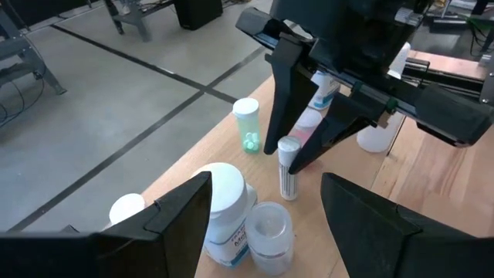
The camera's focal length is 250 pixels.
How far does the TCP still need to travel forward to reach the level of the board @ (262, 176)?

14.0 centimeters

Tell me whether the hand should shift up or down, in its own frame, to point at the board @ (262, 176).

down

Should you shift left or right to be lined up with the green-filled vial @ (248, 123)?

left

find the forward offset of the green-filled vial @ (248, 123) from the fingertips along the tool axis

15.7 centimeters

